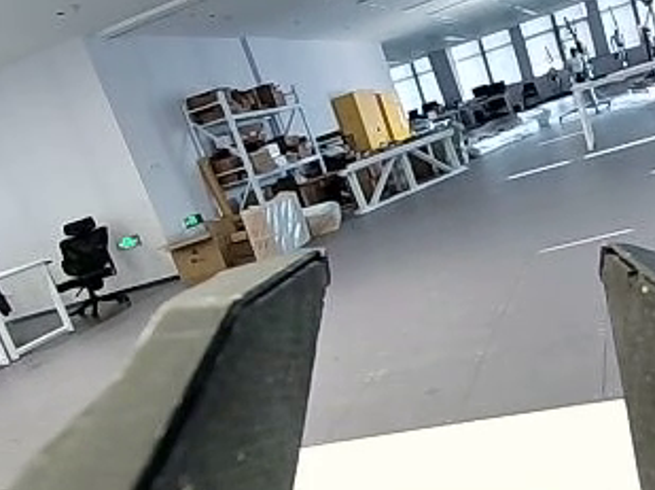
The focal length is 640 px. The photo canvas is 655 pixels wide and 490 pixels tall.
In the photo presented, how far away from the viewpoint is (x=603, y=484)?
0.36 meters

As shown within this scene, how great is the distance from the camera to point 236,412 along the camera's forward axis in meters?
0.07

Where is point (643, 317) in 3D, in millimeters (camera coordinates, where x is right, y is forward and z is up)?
(40, 76, -9)

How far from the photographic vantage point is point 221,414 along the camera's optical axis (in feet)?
0.23

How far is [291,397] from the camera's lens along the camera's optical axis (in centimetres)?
8.8

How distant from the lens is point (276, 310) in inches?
3.24

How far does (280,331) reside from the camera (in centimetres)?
8.4

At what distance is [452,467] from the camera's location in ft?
1.43

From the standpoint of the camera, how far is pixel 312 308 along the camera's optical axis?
0.10 m

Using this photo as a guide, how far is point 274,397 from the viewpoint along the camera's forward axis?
8.1 centimetres
